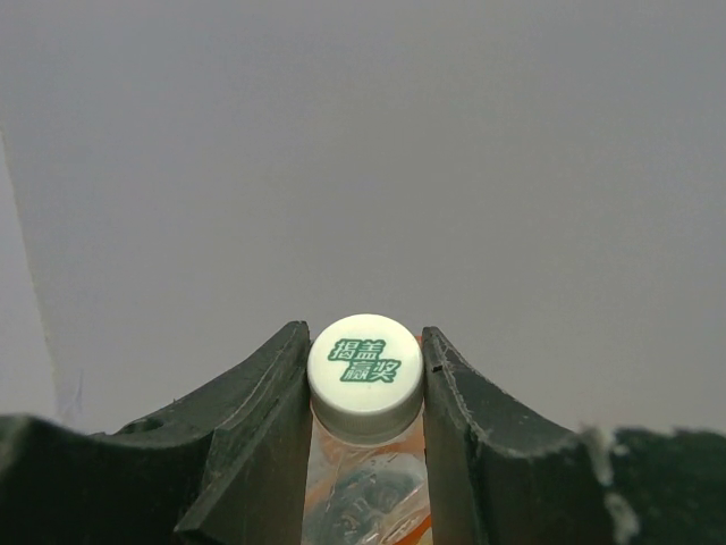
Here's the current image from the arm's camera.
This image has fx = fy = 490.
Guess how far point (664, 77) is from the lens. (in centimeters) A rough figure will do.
Around 50 centimeters.

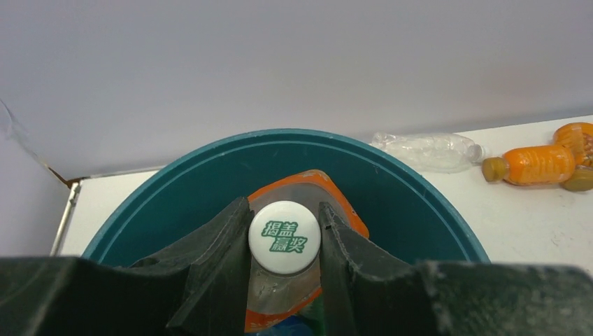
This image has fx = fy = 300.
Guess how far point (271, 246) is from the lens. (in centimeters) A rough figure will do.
Around 11 centimeters.

